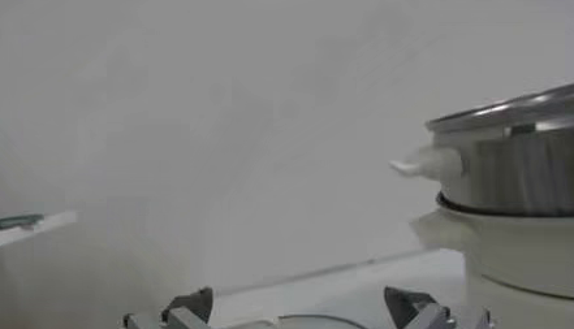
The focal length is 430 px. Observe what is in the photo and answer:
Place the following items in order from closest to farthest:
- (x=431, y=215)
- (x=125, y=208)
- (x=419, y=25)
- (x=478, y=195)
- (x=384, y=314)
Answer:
(x=478, y=195)
(x=431, y=215)
(x=384, y=314)
(x=419, y=25)
(x=125, y=208)

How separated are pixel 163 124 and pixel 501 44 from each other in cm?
56.0

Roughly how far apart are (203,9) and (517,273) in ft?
1.995

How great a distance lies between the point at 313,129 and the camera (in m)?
0.715

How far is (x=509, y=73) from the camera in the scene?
0.688 m

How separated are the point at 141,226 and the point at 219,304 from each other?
0.198m

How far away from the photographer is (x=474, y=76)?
692 mm

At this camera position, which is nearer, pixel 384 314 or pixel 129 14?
pixel 384 314

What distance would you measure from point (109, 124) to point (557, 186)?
67.3cm

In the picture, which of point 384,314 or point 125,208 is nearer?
point 384,314

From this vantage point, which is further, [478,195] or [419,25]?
[419,25]

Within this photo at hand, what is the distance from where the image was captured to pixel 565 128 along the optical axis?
252mm

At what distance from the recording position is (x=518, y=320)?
308 mm

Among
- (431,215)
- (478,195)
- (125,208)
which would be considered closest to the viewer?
(478,195)

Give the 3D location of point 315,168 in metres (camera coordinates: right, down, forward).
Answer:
(0.047, 0.008, 0.720)

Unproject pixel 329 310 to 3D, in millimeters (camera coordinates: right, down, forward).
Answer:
(58, 198, 570)

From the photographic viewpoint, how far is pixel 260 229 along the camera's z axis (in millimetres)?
732

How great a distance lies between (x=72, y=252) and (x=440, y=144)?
677mm

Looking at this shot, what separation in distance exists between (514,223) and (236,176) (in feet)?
1.648

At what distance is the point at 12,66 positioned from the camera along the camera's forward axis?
74.1 centimetres

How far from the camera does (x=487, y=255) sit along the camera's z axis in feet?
1.058

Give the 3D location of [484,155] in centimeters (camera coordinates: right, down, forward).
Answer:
(13.8, -0.6, 30.1)

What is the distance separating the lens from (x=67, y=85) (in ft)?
2.416
